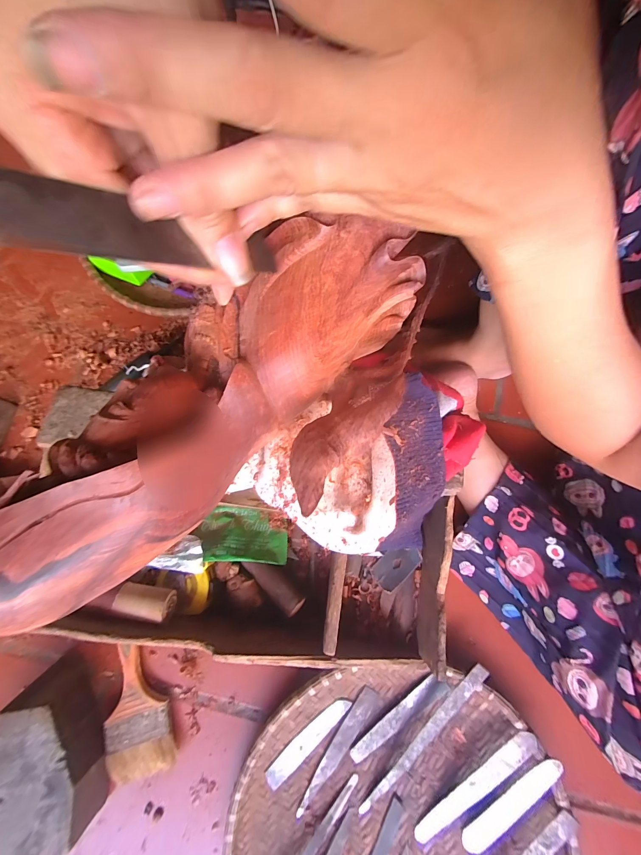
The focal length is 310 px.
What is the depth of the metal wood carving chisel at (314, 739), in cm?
34.6
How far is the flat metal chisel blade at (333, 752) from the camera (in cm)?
34.1
